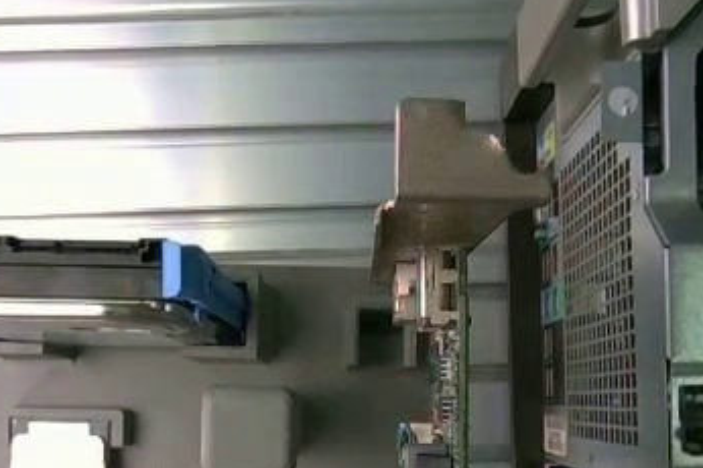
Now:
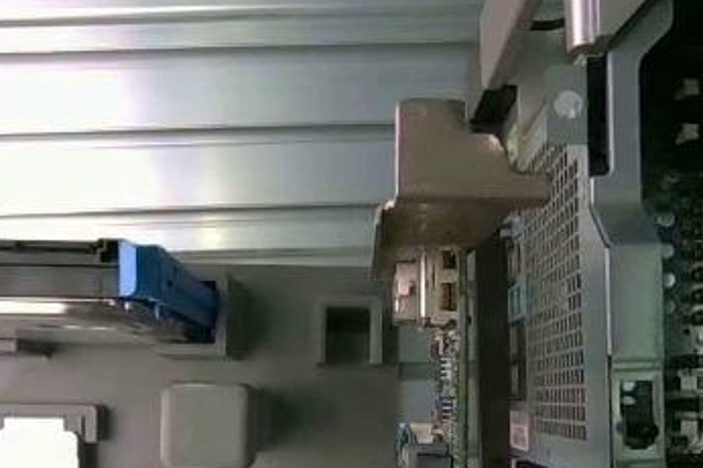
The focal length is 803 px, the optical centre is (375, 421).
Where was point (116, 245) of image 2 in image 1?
[159, 245]
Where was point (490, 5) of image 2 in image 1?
[531, 0]
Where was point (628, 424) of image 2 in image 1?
[687, 429]
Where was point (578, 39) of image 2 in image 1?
[633, 33]
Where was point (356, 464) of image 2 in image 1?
out of view
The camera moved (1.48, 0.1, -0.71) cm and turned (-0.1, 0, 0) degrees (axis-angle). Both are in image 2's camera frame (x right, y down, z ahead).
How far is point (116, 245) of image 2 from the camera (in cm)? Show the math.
In image 1: (159, 245)
Lens distortion: small
Without the rotation = (159, 245) rotated by (0.1, 0, 0) degrees = (159, 244)
Shift in x = 159 - 116 = 43 px
Pixels from centre = 159 - 375 = -216 px
Depth = (focal length × move right - pixels from centre × move ahead) / shift = (803 × 1.48 - (-216) × (-0.71)) / 43 = (1188.44 - 153.36) / 43 = 1035.08 / 43 = 24.1 cm
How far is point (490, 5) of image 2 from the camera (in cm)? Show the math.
In image 1: (531, 0)
Lens distortion: small
Without the rotation = (531, 0) rotated by (0.1, 0, 0) degrees = (531, -2)
Shift in x = 531 - 490 = 41 px
Pixels from centre = 531 - 375 = 156 px
Depth = (focal length × move right - pixels from centre × move ahead) / shift = (803 × 1.48 - 156 × (-0.71)) / 41 = (1188.44 - (-110.76)) / 41 = 1299.2 / 41 = 31.7 cm
